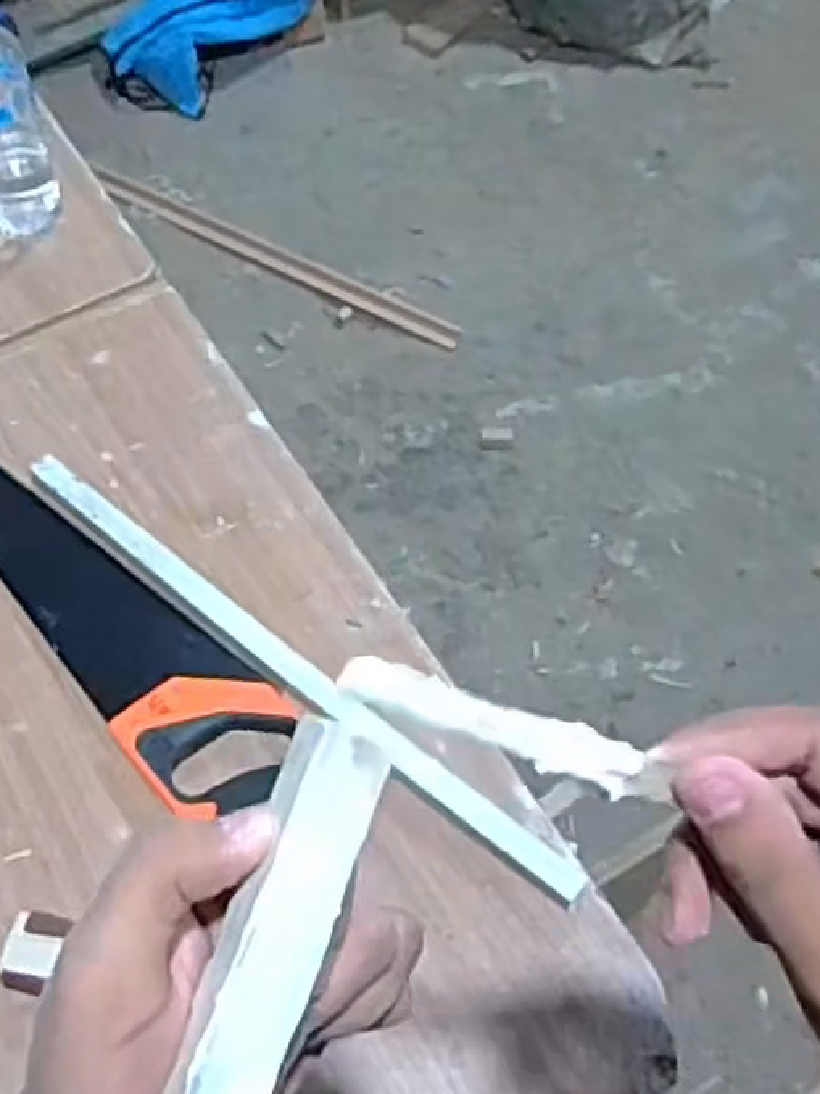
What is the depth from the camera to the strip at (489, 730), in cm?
28.4
